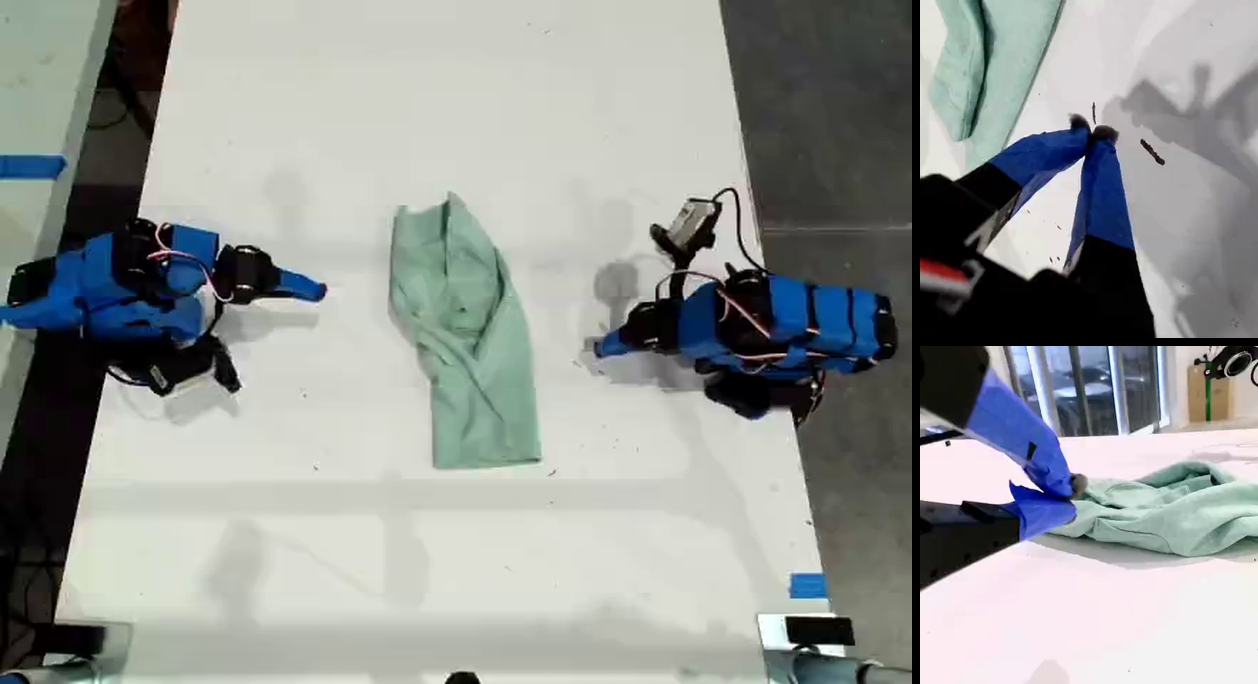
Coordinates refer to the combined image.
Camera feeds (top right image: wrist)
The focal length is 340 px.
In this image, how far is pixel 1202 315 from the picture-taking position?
16.6cm

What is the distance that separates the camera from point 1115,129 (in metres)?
0.176

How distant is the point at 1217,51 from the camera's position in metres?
0.131

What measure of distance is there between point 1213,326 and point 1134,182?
7.6 cm

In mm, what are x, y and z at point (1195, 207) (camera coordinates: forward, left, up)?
(154, -47, -17)

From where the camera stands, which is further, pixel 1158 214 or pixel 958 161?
pixel 958 161

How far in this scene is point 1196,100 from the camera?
14.2 centimetres

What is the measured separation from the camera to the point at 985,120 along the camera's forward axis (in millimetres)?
274

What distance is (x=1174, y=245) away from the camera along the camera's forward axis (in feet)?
0.550

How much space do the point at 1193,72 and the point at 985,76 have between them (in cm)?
16.8

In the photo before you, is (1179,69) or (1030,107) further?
(1030,107)

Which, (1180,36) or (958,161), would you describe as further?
(958,161)

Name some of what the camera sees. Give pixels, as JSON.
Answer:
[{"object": "cloth", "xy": [998, 48]}]

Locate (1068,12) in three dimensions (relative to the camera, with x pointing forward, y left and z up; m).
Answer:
(0.183, 0.011, 0.083)

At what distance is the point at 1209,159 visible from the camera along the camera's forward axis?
0.144 metres

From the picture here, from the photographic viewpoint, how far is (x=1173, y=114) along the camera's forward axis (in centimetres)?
15.0

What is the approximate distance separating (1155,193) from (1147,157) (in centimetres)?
1.8
